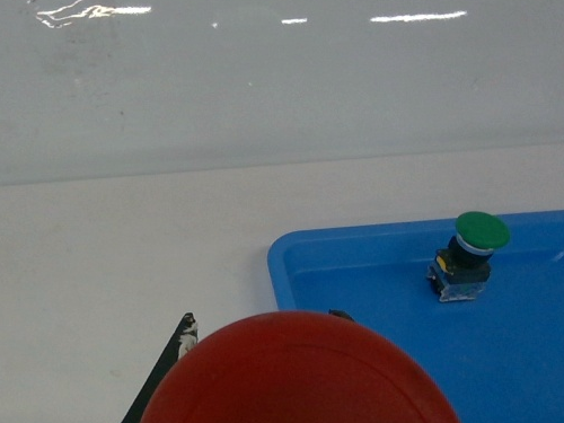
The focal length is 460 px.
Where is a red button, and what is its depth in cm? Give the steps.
Position in the image: (305, 404)
Endpoints: (150, 399), (447, 399)
Span in the image = 447 - 150 = 297 px
True span ≈ 4.5 cm
Depth = focal length × true span / span in the image = 460 × 4.5 / 297 = 7.0 cm
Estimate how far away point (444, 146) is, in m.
0.574
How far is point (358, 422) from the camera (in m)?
0.065
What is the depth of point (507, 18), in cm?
50.9
